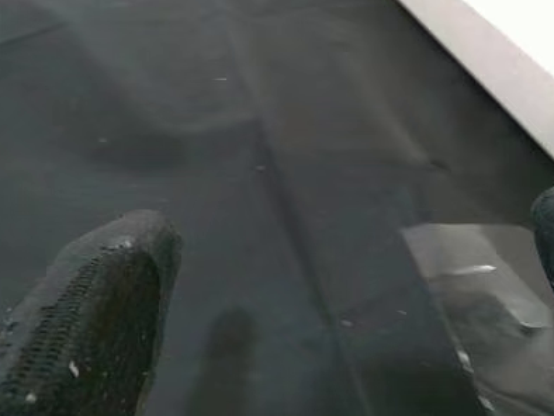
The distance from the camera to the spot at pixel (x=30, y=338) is 3 in.
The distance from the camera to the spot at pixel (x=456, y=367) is 6 in.
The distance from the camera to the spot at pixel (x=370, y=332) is 6 in.
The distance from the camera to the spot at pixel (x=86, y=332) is 3 in.
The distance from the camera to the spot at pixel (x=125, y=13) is 12 in.
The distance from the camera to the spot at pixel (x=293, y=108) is 9 in.
